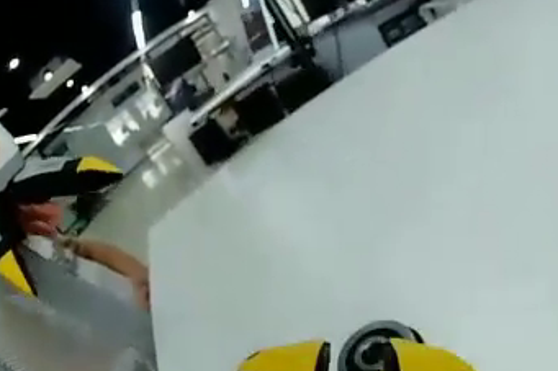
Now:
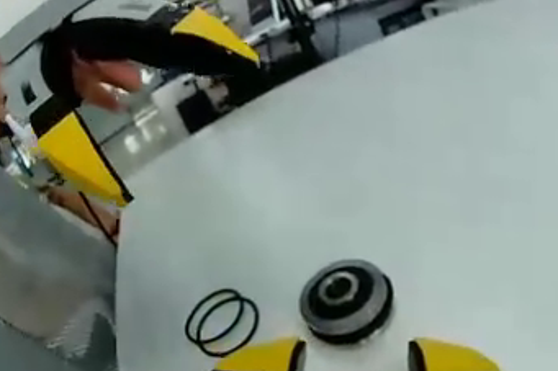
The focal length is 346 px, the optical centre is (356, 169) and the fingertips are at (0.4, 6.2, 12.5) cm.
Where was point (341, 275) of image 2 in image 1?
[373, 340]
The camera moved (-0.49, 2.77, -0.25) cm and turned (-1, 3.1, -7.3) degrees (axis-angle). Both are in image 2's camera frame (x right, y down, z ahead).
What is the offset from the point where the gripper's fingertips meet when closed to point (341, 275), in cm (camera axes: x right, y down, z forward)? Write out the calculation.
In image 1: (373, 340)
Lens distortion: too large to triangulate
Depth by eye ~ 15.5 cm
Right of the camera ~ -0.7 cm
Down from the camera ~ 4.9 cm
Offset = (right, down, depth) - fingertips = (-0.7, 4.9, 15.5) - (0.4, 6.2, 12.5) = (-1.1, -1.3, 3.0) cm
Between the fingers? no
